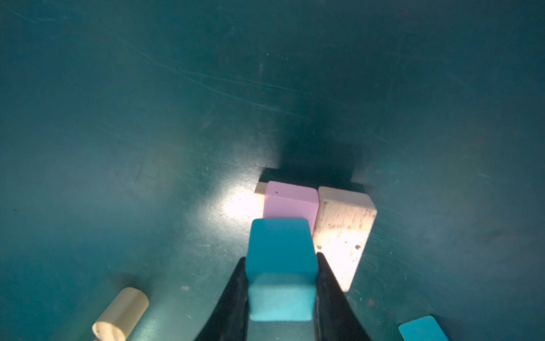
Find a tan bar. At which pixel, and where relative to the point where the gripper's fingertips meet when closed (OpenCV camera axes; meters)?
(342, 230), offset (0.038, -0.014, 0.009)

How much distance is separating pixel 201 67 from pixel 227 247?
4.93 inches

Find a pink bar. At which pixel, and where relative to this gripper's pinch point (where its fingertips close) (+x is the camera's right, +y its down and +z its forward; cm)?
(290, 203), offset (1.0, -2.7, 0.7)

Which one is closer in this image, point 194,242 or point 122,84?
point 122,84

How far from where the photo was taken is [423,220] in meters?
0.13

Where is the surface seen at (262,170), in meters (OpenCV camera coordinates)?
(-0.008, 0.008, 0.129)

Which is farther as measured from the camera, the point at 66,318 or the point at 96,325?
the point at 66,318

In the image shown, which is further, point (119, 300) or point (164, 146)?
point (119, 300)

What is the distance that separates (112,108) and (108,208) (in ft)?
0.27

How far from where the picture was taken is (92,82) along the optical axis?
121 mm

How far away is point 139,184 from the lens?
144mm

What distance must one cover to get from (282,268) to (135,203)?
0.447 ft

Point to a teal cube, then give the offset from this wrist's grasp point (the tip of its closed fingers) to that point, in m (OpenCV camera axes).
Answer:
[282, 250], offset (0.004, -0.013, -0.013)

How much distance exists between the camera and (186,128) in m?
0.12

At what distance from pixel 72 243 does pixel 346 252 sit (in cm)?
23.8

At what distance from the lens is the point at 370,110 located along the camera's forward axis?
109 mm

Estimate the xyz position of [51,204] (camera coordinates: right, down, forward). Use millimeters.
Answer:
(-189, 38, 162)

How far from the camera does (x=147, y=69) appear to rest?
115 mm

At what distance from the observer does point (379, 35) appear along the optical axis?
96 mm

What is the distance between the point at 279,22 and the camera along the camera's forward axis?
99 millimetres
